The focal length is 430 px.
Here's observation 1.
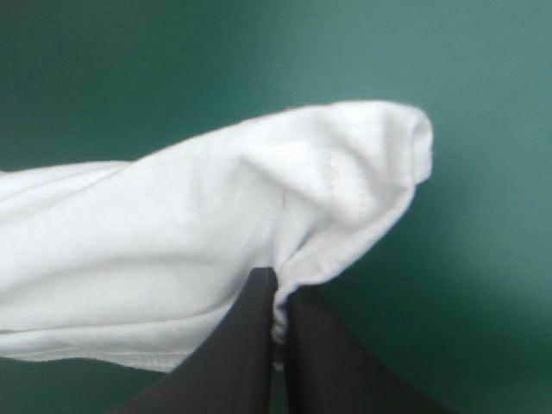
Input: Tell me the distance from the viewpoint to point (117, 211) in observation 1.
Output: 12.7cm
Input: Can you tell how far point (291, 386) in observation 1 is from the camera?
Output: 9.4cm
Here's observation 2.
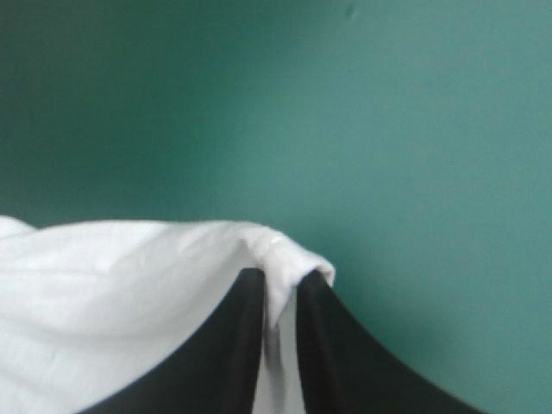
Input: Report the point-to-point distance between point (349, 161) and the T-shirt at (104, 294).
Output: 11.4cm
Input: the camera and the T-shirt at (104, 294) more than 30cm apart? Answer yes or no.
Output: No
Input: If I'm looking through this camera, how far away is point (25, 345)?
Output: 17.0cm
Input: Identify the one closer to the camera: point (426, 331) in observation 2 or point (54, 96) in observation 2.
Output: Point (426, 331) in observation 2
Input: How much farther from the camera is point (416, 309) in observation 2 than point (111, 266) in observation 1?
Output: 4.2cm
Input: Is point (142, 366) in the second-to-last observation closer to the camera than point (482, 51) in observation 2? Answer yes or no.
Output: Yes
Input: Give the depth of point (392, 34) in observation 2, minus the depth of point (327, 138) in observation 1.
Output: 8.1cm
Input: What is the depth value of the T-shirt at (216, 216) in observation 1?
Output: 12.1cm
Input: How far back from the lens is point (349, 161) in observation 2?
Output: 18.6cm
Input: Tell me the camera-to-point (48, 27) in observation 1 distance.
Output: 14.8cm
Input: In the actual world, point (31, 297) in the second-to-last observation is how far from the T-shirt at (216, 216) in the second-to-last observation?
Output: 6.7cm
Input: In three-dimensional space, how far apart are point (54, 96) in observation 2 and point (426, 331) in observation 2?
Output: 19.7cm
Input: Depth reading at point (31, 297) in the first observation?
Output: 13.5cm
